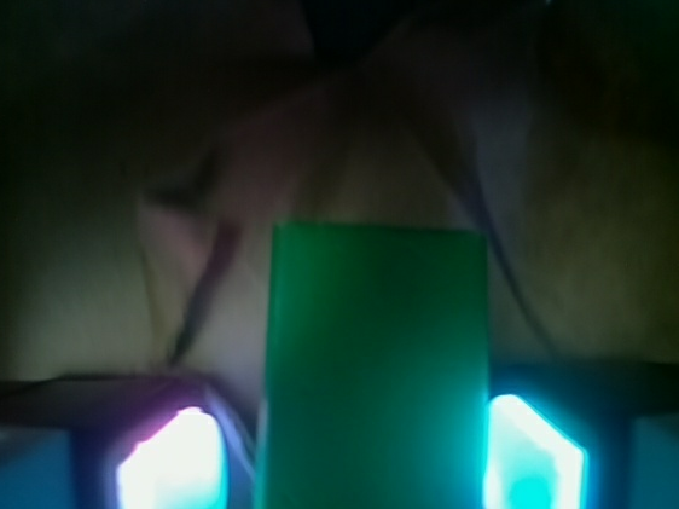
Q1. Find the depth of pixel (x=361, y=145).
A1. around 7.2 cm

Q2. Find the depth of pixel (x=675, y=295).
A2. around 7.3 cm

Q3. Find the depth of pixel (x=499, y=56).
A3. around 7.5 cm

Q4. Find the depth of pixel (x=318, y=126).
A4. around 7.2 cm

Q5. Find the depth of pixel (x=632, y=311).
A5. around 7.2 cm

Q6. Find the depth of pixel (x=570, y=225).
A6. around 7.3 cm

